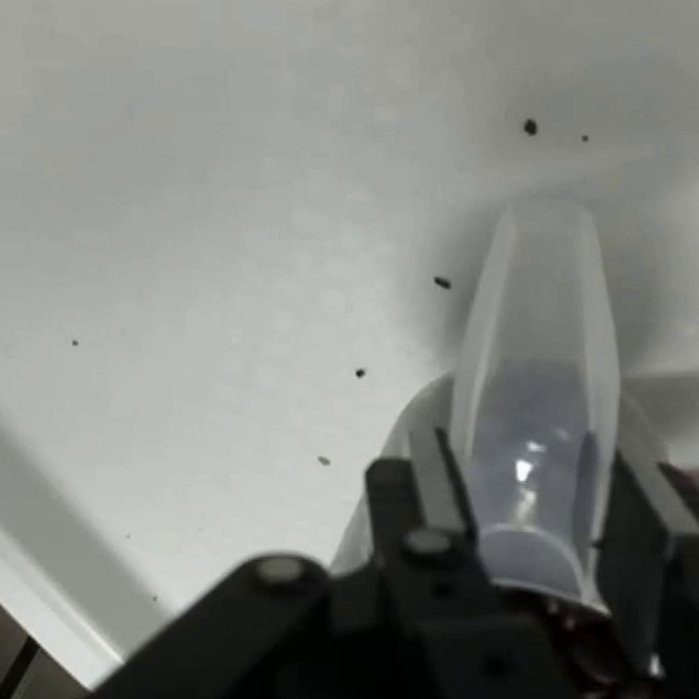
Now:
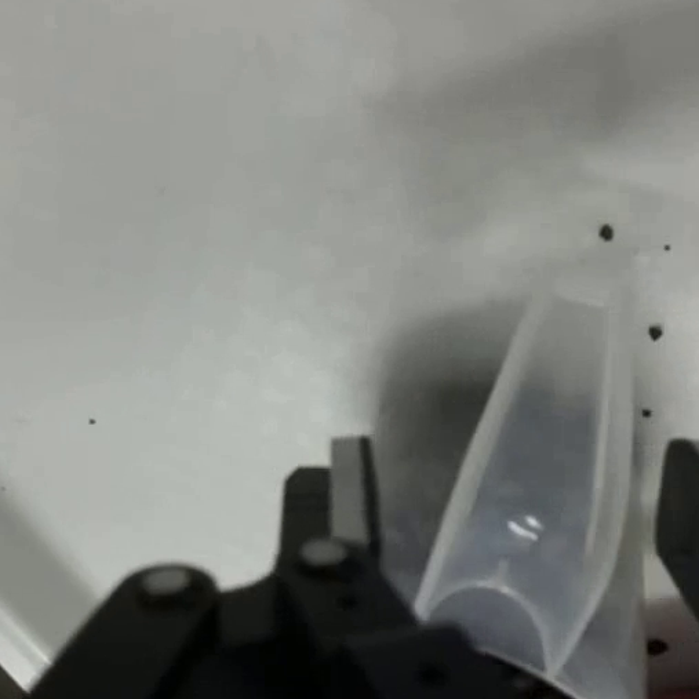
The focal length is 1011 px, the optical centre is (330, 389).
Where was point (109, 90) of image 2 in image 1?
[80, 16]
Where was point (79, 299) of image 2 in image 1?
[59, 222]
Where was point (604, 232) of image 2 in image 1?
[530, 127]
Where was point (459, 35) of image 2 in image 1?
out of view
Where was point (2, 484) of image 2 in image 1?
out of view
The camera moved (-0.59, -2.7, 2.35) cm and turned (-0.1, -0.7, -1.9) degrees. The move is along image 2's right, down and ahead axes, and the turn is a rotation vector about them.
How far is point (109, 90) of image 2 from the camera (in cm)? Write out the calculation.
Same point in image 1: (80, 16)
Lens distortion: small
Without the rotation = (80, 16) rotated by (0.1, 0.7, 1.9) degrees = (105, 7)
Disparity in y = 7 - 90 = -83 px
Pixels from centre = 7 - 389 = -382 px
Depth = (focal length × move down - pixels from centre × move ahead) / disparity = (1011 × (-2.7) - (-382) × 2.35) / (-83) = (-2729.7 - (-897.7)) / (-83) = -1832 / (-83) = 22.1 cm
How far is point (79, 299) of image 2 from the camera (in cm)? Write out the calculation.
Same point in image 1: (59, 222)
Lens distortion: small
Without the rotation = (59, 222) rotated by (0.1, 0.7, 1.9) degrees = (78, 212)
Disparity in y = 212 - 299 = -87 px
Pixels from centre = 212 - 389 = -177 px
Depth = (focal length × move down - pixels from centre × move ahead) / disparity = (1011 × (-2.7) - (-177) × 2.35) / (-87) = (-2729.7 - (-415.95)) / (-87) = -2313.75 / (-87) = 26.6 cm
